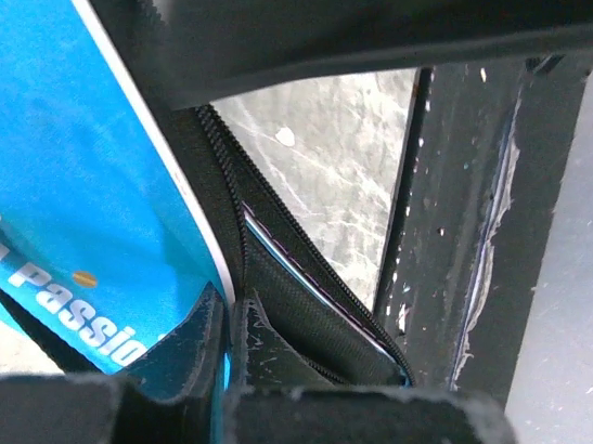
How far does pixel [171, 36] lie from the point of view of this shot? Roughly is fine. 8 centimetres
What's the length of the vector from pixel [405, 98] to pixel [65, 5]? Roughly is fine. 21 centimetres
camera to pixel [405, 98] distance pls
Roughly is fine. 28 centimetres
Along the viewing direction, how far away is pixel [235, 187]? Roughly is fine. 12 centimetres
Checking: how far is pixel [105, 217] from my camera right now? Roughly is fine. 13 centimetres
Which is closest to the camera between pixel [576, 318] and pixel [65, 5]? pixel [65, 5]
the camera and pixel [115, 247] less than 26 centimetres apart? yep
